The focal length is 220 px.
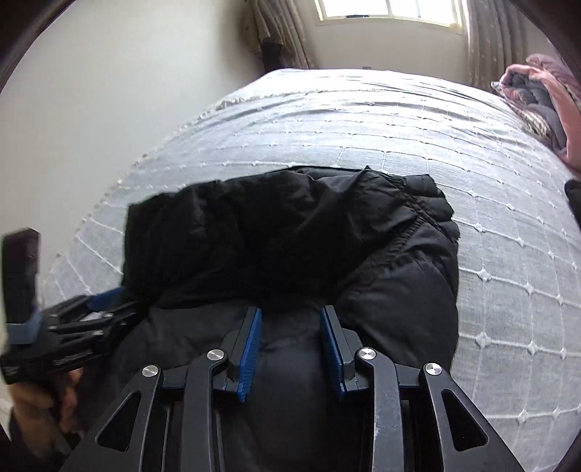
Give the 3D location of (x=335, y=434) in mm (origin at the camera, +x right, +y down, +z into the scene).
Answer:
(18, 78, 70)

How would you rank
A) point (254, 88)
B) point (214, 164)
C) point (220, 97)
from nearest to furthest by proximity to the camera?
point (214, 164) → point (254, 88) → point (220, 97)

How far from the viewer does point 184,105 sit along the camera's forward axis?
1.204m

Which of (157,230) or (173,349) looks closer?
(173,349)

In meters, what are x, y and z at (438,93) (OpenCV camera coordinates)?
(0.520, -0.568, 0.503)

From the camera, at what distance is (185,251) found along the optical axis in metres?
0.146

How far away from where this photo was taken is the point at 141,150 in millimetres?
1075

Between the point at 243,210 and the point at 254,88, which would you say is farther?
the point at 254,88

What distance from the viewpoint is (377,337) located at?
0.102 m

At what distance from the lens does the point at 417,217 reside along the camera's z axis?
14.5 cm

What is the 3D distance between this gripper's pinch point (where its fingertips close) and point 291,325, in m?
0.012

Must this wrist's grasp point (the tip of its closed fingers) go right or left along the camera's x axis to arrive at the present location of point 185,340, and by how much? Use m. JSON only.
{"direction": "left", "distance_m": 0.072}

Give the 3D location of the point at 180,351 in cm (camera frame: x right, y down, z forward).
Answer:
(-7.2, 6.3, 11.8)

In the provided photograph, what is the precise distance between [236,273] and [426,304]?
12.4 cm

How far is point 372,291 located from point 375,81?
0.904 m

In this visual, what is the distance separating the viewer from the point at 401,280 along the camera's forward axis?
0.391 feet

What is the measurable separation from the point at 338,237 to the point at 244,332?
0.295 ft

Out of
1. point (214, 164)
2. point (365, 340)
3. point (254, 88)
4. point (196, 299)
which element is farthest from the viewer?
point (254, 88)

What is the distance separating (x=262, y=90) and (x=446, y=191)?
852 millimetres

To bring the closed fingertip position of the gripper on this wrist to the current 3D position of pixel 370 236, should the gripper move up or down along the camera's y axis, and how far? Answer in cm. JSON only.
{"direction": "up", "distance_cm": 4.7}

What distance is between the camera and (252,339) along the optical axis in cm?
9.2

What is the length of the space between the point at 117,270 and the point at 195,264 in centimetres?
26.6

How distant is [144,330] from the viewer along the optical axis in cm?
13.4

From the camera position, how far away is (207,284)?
0.149m

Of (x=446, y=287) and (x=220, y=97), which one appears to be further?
(x=220, y=97)

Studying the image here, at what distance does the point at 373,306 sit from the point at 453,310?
0.055 m

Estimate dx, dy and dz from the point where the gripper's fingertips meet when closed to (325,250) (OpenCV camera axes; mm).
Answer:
(21, -38, 22)
